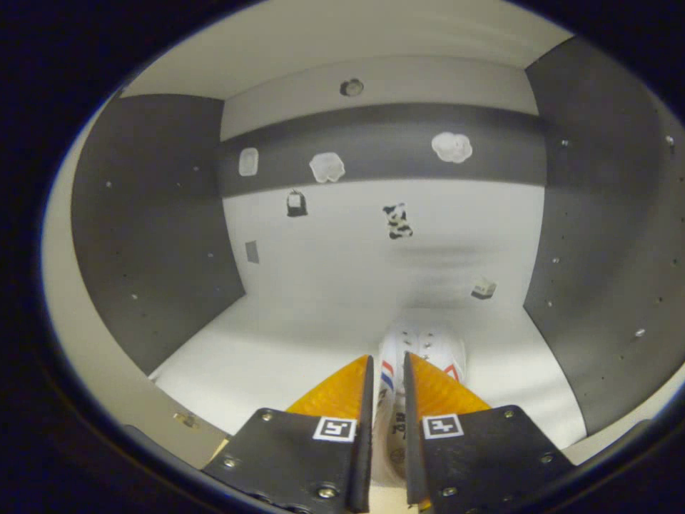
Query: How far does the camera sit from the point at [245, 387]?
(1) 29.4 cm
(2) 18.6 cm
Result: 2
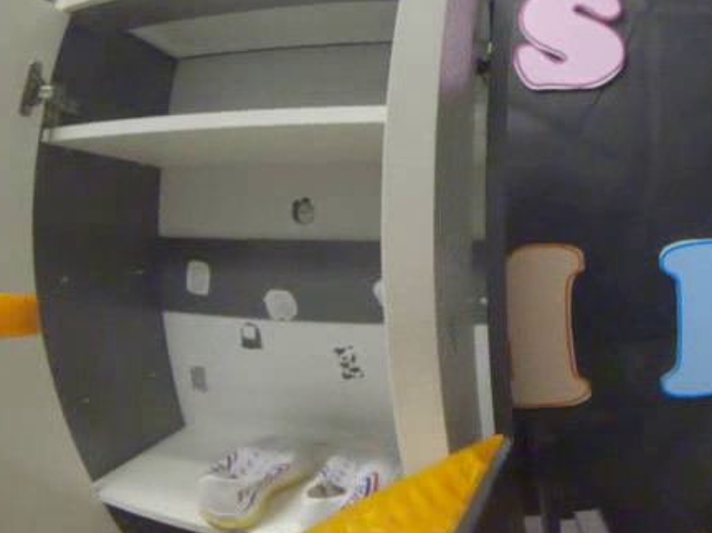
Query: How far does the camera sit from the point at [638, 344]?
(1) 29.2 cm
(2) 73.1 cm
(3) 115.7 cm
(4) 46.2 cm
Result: 2
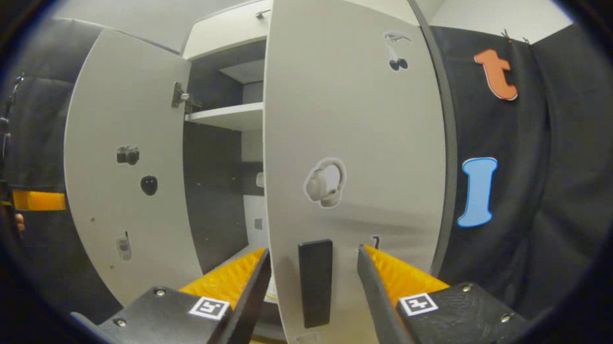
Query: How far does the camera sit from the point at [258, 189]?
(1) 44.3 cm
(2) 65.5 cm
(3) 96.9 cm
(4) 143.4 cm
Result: 2
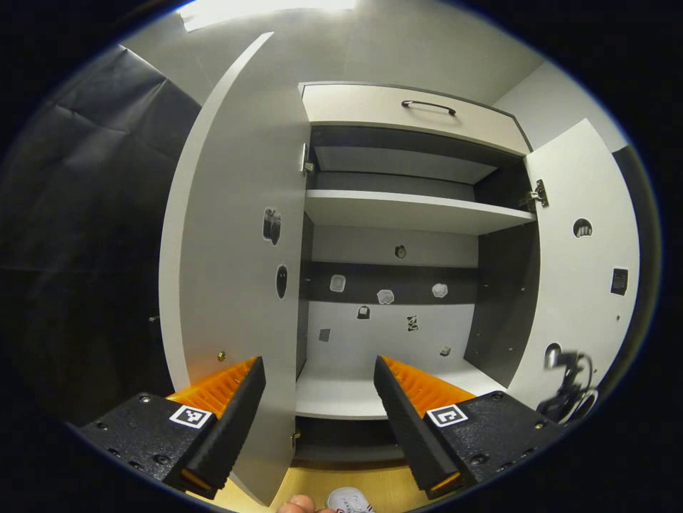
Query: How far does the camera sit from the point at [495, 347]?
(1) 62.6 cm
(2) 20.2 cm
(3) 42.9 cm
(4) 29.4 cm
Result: 3
